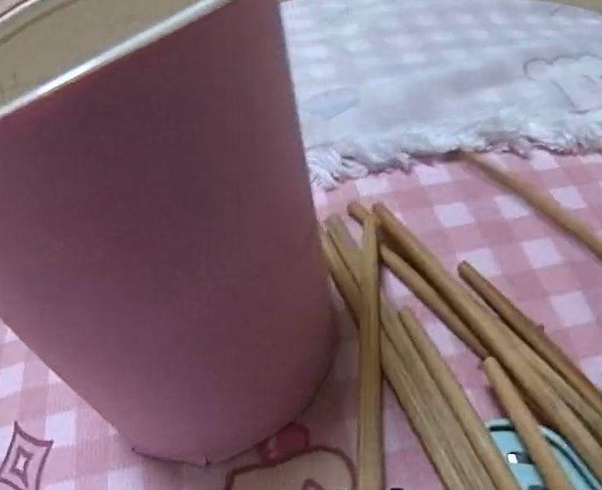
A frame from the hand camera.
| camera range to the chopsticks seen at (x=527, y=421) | 117 mm |
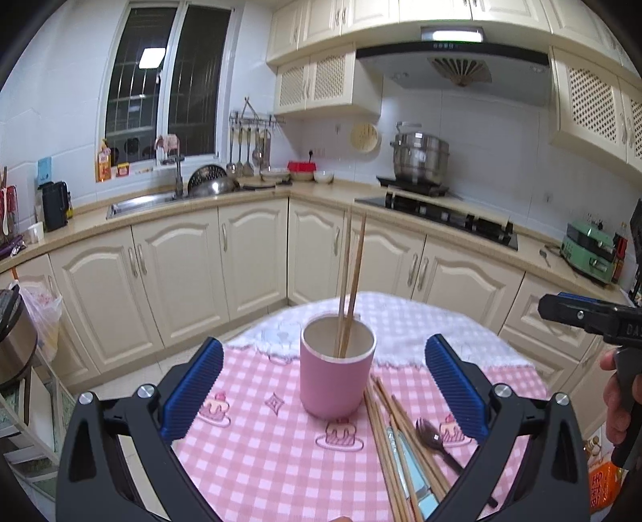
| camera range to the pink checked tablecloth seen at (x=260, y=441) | 223 mm |
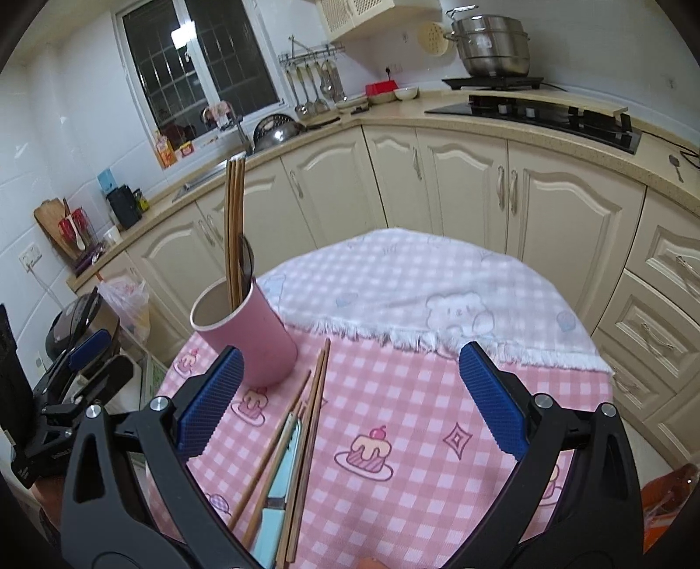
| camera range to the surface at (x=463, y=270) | 333 mm |
